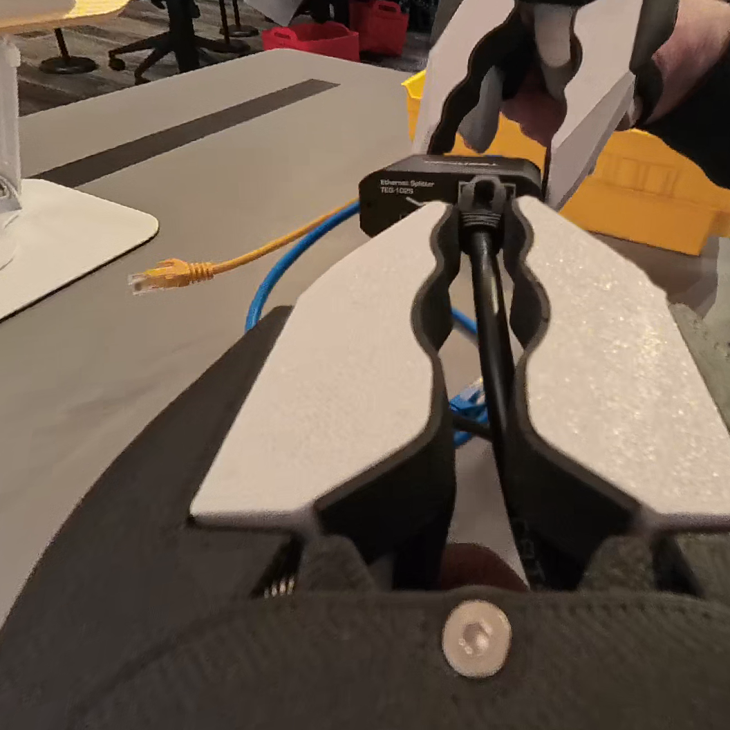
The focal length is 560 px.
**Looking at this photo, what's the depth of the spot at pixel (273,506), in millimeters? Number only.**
72

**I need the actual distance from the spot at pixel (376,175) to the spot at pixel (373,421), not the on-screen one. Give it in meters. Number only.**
0.100

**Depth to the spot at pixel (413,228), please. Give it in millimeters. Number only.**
111

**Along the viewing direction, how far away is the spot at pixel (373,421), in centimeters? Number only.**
7.8

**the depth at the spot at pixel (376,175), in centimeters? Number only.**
15.6

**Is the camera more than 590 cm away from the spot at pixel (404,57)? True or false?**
false

